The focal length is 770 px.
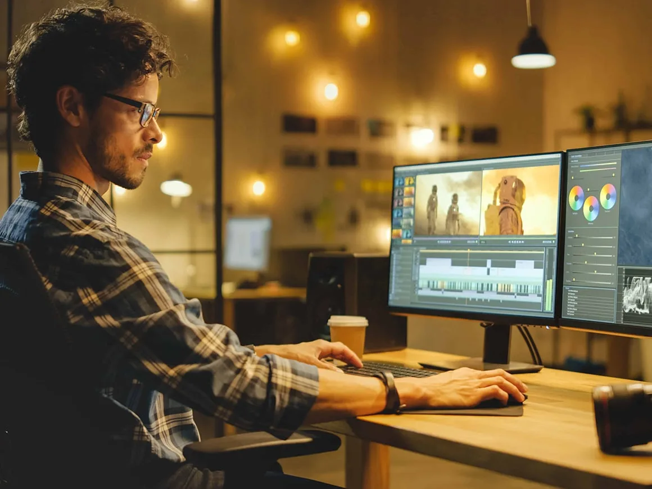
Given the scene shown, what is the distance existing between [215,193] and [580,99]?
11.3 feet

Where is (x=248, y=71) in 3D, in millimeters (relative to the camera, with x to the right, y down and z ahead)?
(-479, -1074, 4742)

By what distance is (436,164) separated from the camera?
188 centimetres

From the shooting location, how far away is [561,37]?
638 cm

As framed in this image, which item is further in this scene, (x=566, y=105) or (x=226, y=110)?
(x=566, y=105)

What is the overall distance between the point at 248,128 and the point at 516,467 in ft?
12.6

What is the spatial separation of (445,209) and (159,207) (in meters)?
2.62

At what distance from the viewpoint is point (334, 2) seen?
16.8 feet

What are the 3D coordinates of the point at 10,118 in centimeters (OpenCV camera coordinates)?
(-158, -63, 384)

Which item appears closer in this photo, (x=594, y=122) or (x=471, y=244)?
(x=471, y=244)

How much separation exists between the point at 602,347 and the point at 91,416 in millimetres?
5419

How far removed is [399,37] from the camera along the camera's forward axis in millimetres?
5406

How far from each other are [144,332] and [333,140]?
13.6ft

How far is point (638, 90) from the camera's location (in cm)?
578

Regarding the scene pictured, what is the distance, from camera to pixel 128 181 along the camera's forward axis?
4.58 ft

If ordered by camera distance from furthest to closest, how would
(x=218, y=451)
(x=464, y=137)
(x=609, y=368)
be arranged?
(x=464, y=137)
(x=609, y=368)
(x=218, y=451)

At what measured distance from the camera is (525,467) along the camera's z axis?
106cm

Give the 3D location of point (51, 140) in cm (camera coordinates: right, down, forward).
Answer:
(-48, -18, 134)

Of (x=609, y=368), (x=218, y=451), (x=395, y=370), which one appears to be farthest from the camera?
(x=609, y=368)

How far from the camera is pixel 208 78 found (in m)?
4.22

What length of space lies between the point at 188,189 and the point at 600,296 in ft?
10.00

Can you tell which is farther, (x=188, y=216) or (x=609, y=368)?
(x=188, y=216)

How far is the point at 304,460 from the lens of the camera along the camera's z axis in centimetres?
406
